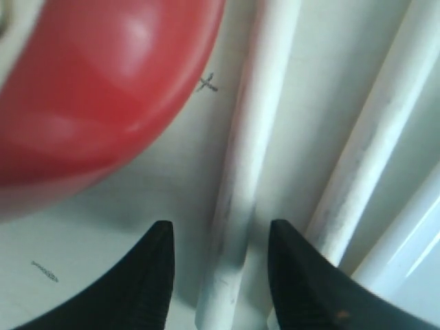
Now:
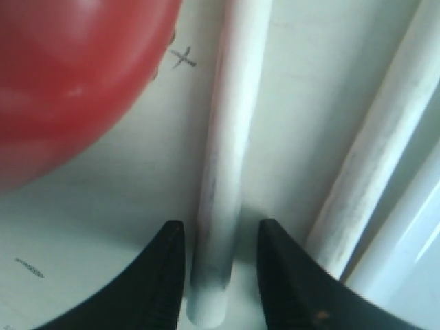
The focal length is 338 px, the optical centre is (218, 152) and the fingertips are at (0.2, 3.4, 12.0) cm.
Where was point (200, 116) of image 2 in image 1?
[217, 136]
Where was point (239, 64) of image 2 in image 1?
[259, 92]
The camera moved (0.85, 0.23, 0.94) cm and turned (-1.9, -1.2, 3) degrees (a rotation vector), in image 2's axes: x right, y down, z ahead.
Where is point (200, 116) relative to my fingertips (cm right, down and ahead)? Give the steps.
Match in image 1: (217, 136)
Lens distortion: small
With the camera's turn undone = (217, 136) rotated by (1.9, 1.2, -3) degrees = (223, 125)
Disparity in x = 223 - 200 = 23 px
Pixels from centre = 223 - 218 = 5 px
Depth = (focal length × move right - pixels from centre × move ahead) / disparity = (338 × 0.85 - 5 × 0.94) / 23 = (287.3 - 4.7) / 23 = 282.6 / 23 = 12.3 cm
Right of the camera = (x - centre x) × depth / focal length = (200 - 218) × 12.3 / 338 = -0.7 cm
Down from the camera = (y - centre y) × depth / focal length = (116 - 152) × 12.3 / 338 = -1.3 cm
From the fingertips = (right, down, depth) - fingertips = (-0.7, -1.3, 12.3) - (0.2, 3.4, 12.0) = (-0.9, -4.7, 0.3) cm
Between the fingers? no
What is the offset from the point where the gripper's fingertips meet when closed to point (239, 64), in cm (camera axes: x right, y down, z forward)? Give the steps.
Match in image 1: (259, 92)
Lens distortion: small
With the camera's turn undone = (259, 92) rotated by (1.9, 1.2, -3) degrees = (263, 78)
Disparity in x = 263 - 239 = 24 px
Pixels from centre = 263 - 218 = 45 px
Depth = (focal length × move right - pixels from centre × move ahead) / disparity = (338 × 0.85 - 45 × 0.94) / 24 = (287.3 - 42.3) / 24 = 245 / 24 = 10.2 cm
Right of the camera = (x - centre x) × depth / focal length = (239 - 218) × 10.2 / 338 = 0.6 cm
Down from the camera = (y - centre y) × depth / focal length = (64 - 152) × 10.2 / 338 = -2.7 cm
From the fingertips = (right, down, depth) - fingertips = (0.6, -2.7, 10.2) - (0.2, 3.4, 12.0) = (0.4, -6.1, -1.8) cm
Between the fingers? no
